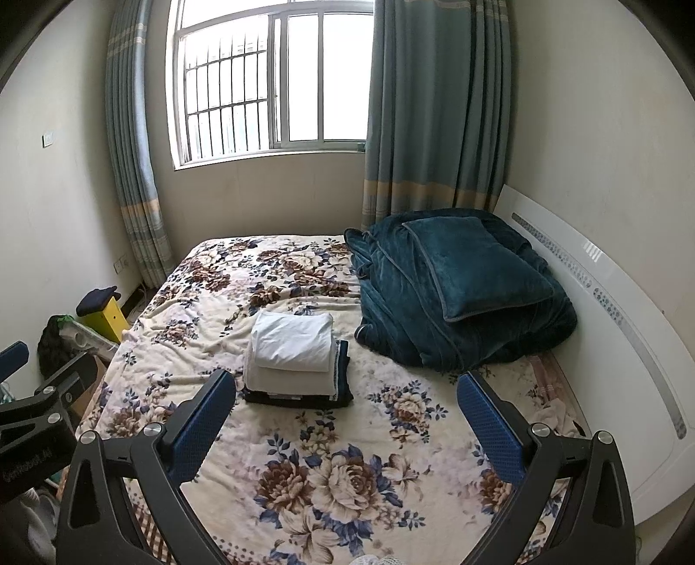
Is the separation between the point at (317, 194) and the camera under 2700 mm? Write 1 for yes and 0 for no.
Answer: 1
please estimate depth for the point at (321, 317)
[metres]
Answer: 0.758 m
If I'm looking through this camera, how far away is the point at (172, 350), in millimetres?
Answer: 826 mm
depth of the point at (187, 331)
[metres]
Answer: 0.906 m
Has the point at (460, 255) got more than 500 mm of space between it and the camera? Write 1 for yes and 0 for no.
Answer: 1
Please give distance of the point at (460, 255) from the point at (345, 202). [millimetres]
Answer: 958 mm
